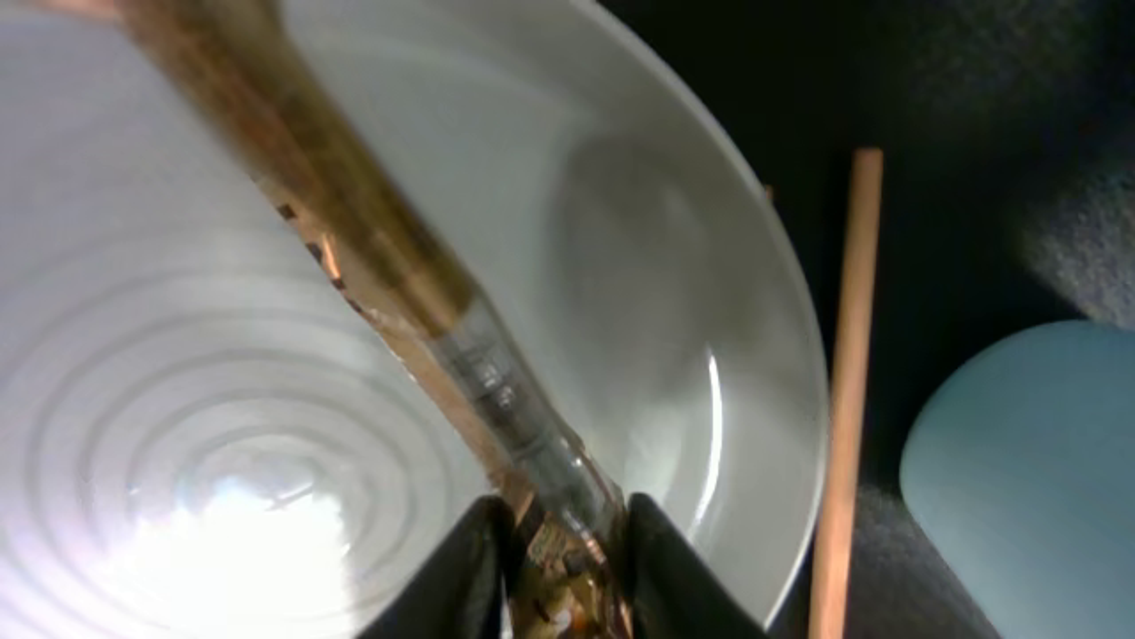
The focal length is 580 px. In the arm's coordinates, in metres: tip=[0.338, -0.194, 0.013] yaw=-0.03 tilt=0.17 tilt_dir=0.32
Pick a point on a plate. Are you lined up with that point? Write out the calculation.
Plate: pixel (242, 480)
Where the gripper would land: (563, 525)
Offset right in the image ≈ -0.055 m
Offset up in the image ≈ 0.001 m
Image right, in the arm's axes = (cos(yaw), sin(yaw)) = (cos(-0.03), sin(-0.03)) = (1.000, -0.030)
Image up, in the arm's axes = (-sin(yaw), cos(yaw)) = (0.030, 1.000)
Move = offset right × image right + offset up × image up = -0.055 × (1.000, -0.030) + 0.001 × (0.030, 1.000) = (-0.055, 0.003) m
Target = tip + move = (0.338, -0.194) + (-0.055, 0.003) = (0.283, -0.191) m
Length of the move = √((-0.055)² + 0.003²) = 0.055 m
Lined up (within 0.02 m)? 0.055 ≥ 0.02, so no
